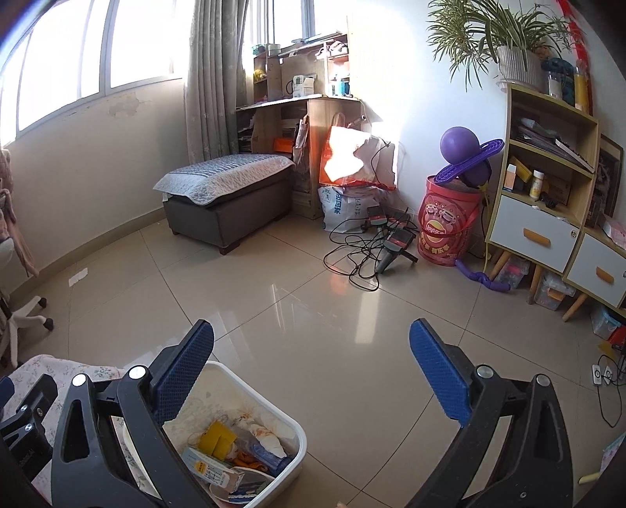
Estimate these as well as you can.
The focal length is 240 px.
Prompt: How far from the camera would you say point (400, 154) is?
A: 651mm
B: 378mm
C: 1123mm
Response: C

Prompt: Now find how far point (506, 254) is from point (452, 376).
A: 2744mm
B: 1631mm
C: 969mm
Response: C

Prompt: Depth to point (373, 203), please.
A: 1180mm
B: 721mm
Response: A

